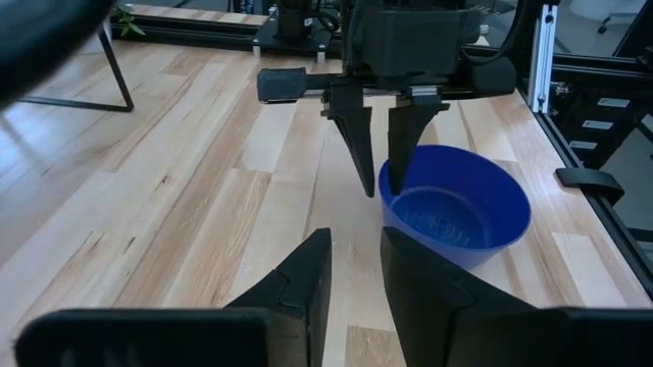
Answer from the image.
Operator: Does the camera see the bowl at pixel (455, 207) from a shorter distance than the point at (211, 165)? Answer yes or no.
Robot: Yes.
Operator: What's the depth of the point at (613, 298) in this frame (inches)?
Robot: 10.3 inches.
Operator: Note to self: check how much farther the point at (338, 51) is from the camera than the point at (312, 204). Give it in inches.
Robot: 9.5 inches.
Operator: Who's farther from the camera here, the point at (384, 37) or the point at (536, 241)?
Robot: The point at (536, 241).
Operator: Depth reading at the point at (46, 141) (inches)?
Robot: 14.7 inches.
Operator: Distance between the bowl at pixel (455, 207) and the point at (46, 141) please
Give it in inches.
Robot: 17.6 inches.
